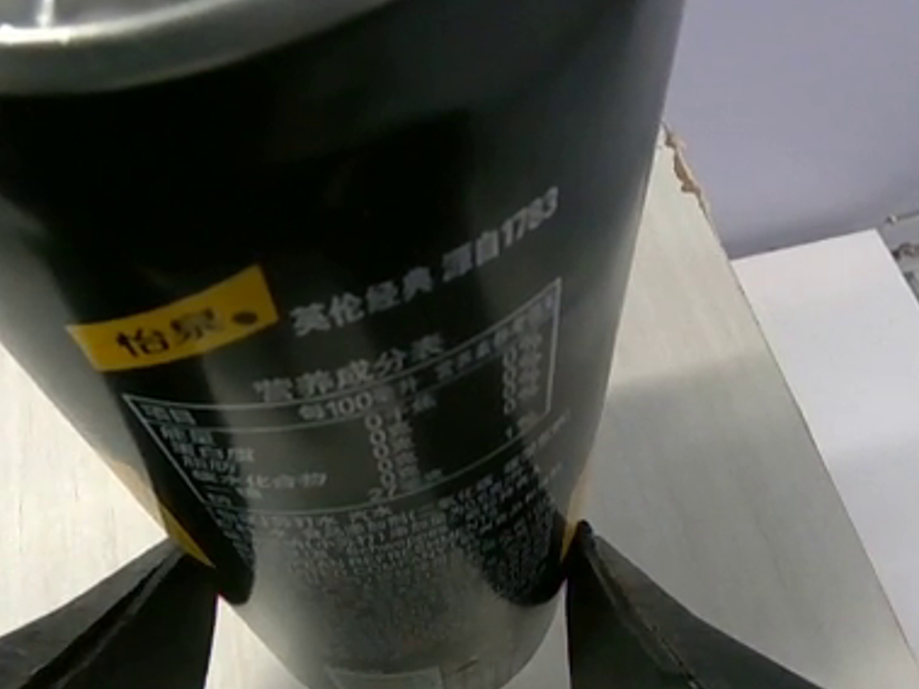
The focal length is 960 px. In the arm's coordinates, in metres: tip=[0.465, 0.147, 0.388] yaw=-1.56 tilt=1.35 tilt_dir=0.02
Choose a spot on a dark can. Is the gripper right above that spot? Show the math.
Dark can: at (355, 345)
Spot straight below the gripper: (388, 555)
Gap right in the image ≈ 0.008 m (measured in the arm's xy plane; from this camera angle, the point appears left of the landing spot)
Gap up in the image ≈ -0.017 m (measured in the arm's xy plane; from this camera angle, the point appears above the landing spot)
Image right, in the arm's axes = (cos(yaw), sin(yaw)) = (cos(-1.56), sin(-1.56)) = (0.011, -1.000)
Image up, in the arm's axes = (-sin(yaw), cos(yaw)) = (1.000, 0.011)
Move = gap right · image right + gap up · image up = 0.008 · (0.011, -1.000) + (-0.017) · (1.000, 0.011) = (-0.017, -0.008) m
New position = tip + move = (0.465, 0.147) + (-0.017, -0.008) = (0.448, 0.139) m
Length of the move = √((-0.017)² + (-0.008)²) = 0.019 m
Lined up (within 0.02 m)? 0.019 < 0.02, so yes
